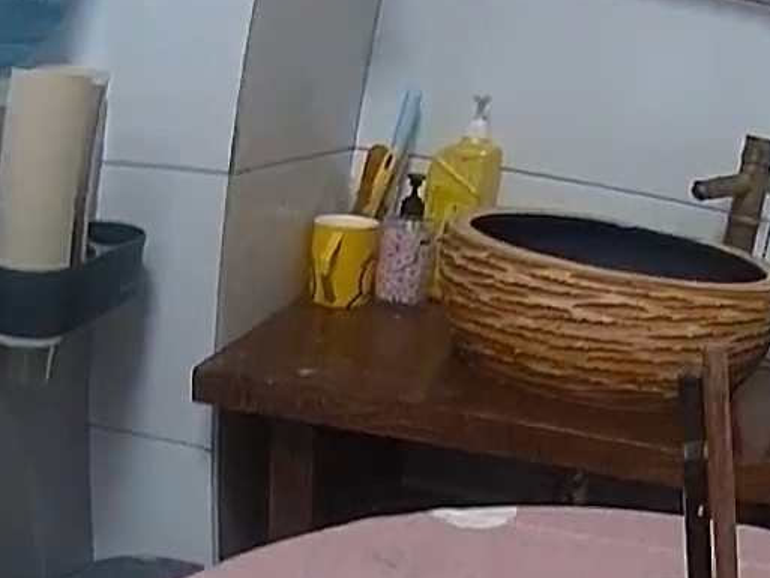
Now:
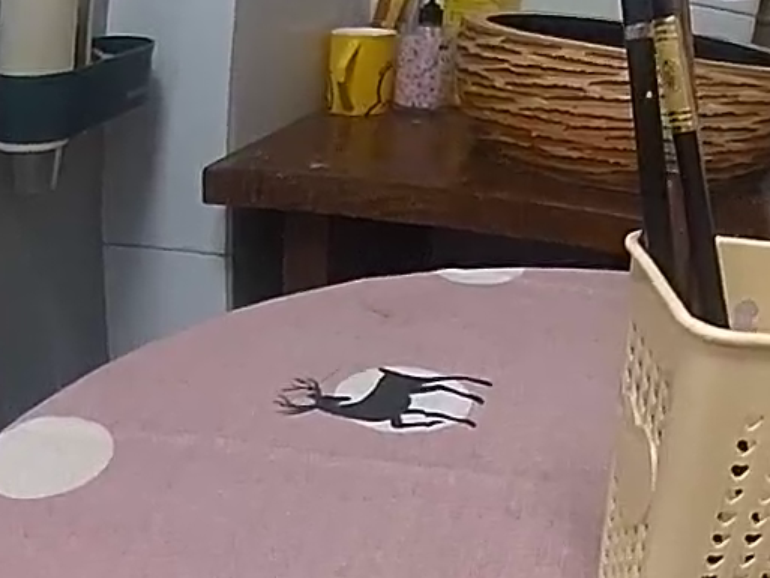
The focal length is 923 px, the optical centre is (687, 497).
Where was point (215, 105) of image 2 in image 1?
[204, 302]
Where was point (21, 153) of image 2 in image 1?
[16, 347]
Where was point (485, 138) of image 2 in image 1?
[467, 348]
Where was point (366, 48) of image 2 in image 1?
[349, 240]
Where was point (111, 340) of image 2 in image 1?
[96, 523]
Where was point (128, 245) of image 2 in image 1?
[114, 430]
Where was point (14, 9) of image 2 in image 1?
[10, 198]
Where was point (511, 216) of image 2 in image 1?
[496, 436]
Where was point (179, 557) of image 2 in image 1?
out of view
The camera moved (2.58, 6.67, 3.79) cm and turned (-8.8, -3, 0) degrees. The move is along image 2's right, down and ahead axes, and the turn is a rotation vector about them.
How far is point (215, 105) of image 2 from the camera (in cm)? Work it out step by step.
Match in image 1: (204, 302)
Lens distortion: too large to triangulate
Depth ≈ 78.5 cm
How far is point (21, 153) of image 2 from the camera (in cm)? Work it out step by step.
Match in image 1: (16, 347)
Lens distortion: too large to triangulate
Depth ≈ 60.3 cm
